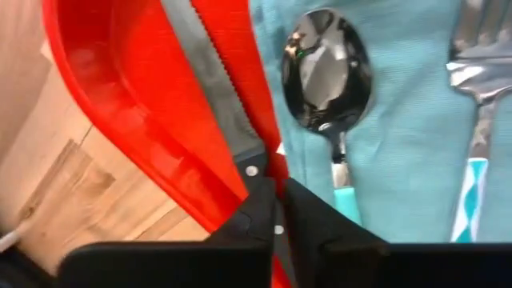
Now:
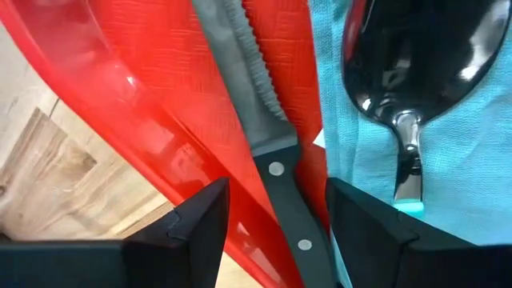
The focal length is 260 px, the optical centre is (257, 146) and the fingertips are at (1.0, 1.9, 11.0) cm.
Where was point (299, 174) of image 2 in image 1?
[268, 173]
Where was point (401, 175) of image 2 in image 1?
[336, 170]
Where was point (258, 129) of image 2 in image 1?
[237, 143]
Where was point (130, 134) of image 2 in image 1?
[146, 152]
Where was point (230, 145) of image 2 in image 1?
[218, 157]
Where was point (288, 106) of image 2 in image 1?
[256, 127]
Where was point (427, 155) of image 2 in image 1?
[351, 154]
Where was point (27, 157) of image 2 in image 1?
[57, 179]
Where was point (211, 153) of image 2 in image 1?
[205, 165]
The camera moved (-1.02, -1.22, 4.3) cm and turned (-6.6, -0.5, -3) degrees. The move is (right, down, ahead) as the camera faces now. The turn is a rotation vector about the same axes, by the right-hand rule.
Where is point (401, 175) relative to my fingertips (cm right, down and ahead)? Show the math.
Same point in image 1: (336, 170)
Lens distortion: small
Without the rotation = (336, 170) rotated by (6.6, 0.5, 3) degrees = (338, 144)
Parallax in x = 338 - 401 = -63 px
Pixels from centre = 338 - 257 = 81 px
Depth = (focal length × move right - pixels from centre × move ahead) / parallax = (260 × (-1.02) - 81 × 4.3) / (-63) = (-265.2 - 348.3) / (-63) = -613.5 / (-63) = 9.7 cm
Right of the camera = (x - centre x) × depth / focal length = (401 - 257) × 9.7 / 260 = 5.4 cm
Down from the camera = (y - centre y) × depth / focal length = (175 - 146) × 9.7 / 260 = 1.1 cm
From the fingertips = (right, down, depth) - fingertips = (5.4, 1.1, 9.7) - (1.0, 1.9, 11.0) = (4.4, -0.8, -1.3) cm
Would closing now pinch that exact spot? maybe
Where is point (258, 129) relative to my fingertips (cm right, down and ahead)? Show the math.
Same point in image 1: (237, 143)
Lens distortion: small
Without the rotation = (237, 143) rotated by (6.6, 0.5, 3) degrees = (240, 112)
Parallax in x = 240 - 258 = -18 px
Pixels from centre = 240 - 257 = -17 px
Depth = (focal length × move right - pixels from centre × move ahead) / parallax = (260 × (-1.02) - (-17) × 4.3) / (-18) = (-265.2 - (-73.1)) / (-18) = -192.1 / (-18) = 10.7 cm
Right of the camera = (x - centre x) × depth / focal length = (258 - 257) × 10.7 / 260 = 0.0 cm
Down from the camera = (y - centre y) × depth / focal length = (129 - 146) × 10.7 / 260 = -0.7 cm
From the fingertips = (right, down, depth) - fingertips = (0.0, -0.7, 10.7) - (1.0, 1.9, 11.0) = (-1.0, -2.6, -0.3) cm
Would closing now pinch that exact spot? no
